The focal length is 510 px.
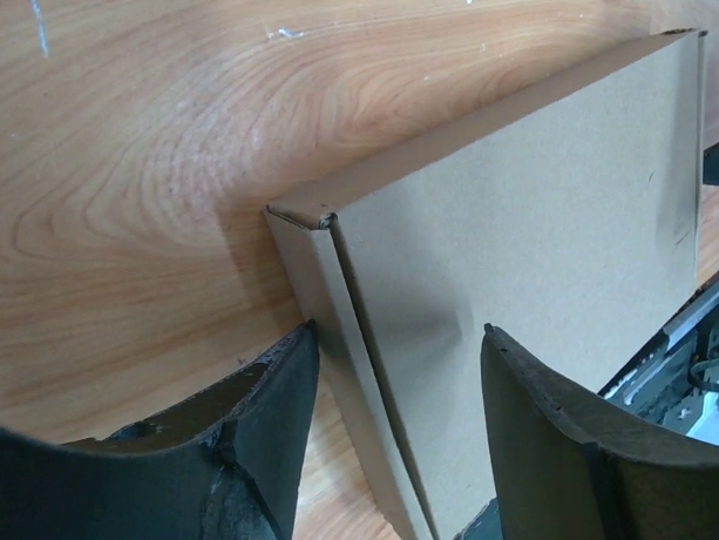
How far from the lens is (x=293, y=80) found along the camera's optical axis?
138 mm

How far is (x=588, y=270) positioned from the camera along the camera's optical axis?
0.188 m

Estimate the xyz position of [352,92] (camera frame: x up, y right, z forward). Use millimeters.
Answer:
(52, -2, 148)

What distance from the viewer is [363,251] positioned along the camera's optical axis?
4.94 inches

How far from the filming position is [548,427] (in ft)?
0.257

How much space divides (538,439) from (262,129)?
0.101 meters

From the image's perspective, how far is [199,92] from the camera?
0.125 metres

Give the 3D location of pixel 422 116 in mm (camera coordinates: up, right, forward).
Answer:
(50, 21, 166)

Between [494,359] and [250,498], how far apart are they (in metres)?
0.065

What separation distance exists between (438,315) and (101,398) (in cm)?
8.9

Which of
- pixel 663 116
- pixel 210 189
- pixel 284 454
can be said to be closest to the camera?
pixel 284 454

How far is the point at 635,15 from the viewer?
22.3 cm

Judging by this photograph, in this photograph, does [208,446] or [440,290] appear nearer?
[208,446]

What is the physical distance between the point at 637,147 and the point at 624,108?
1.9 centimetres

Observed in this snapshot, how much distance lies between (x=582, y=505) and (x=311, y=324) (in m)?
0.090

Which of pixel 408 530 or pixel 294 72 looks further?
pixel 408 530

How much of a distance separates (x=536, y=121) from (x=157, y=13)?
0.347ft

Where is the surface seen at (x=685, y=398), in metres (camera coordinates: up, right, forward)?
(-0.100, 0.254, 0.371)

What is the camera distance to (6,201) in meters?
0.109

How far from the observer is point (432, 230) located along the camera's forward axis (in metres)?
0.137

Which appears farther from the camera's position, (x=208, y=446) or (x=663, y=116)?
(x=663, y=116)

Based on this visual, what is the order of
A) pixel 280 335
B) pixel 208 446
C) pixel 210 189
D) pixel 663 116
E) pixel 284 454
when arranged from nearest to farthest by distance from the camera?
pixel 208 446, pixel 284 454, pixel 210 189, pixel 280 335, pixel 663 116

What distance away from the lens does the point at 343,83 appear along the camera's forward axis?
0.146m
